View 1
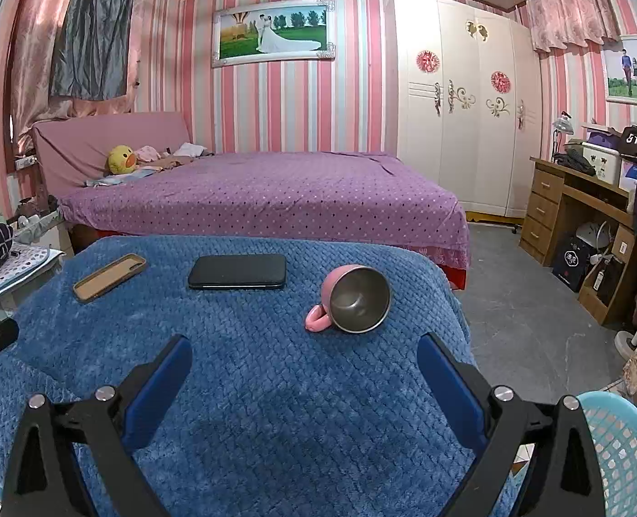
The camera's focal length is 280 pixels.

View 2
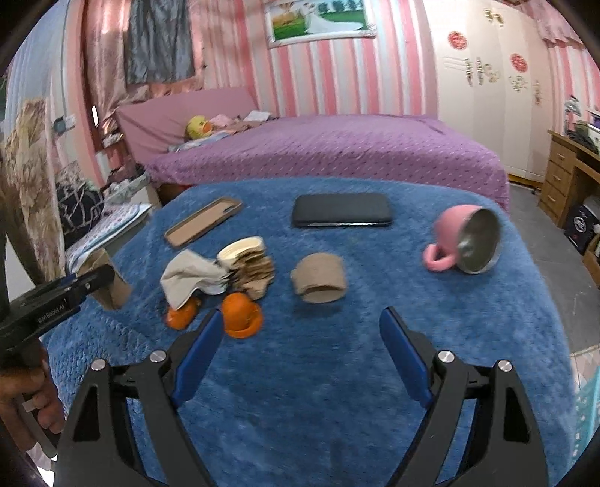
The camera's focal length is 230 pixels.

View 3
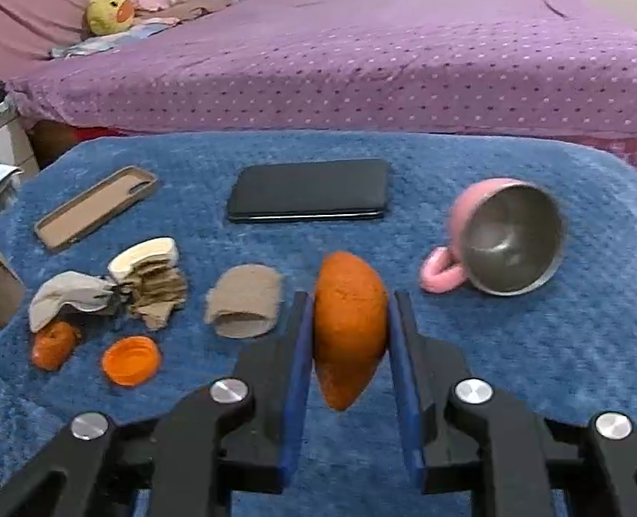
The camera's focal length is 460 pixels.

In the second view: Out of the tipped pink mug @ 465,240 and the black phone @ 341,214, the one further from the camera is the black phone.
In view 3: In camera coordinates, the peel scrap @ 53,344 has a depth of 0.31 meters.
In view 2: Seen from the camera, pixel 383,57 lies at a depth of 1.88 meters.
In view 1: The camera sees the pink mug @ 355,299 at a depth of 0.35 meters.
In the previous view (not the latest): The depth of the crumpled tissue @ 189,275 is 0.25 meters.
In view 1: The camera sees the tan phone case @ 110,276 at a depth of 0.40 meters.
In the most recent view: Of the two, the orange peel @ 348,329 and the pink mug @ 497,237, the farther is the pink mug.
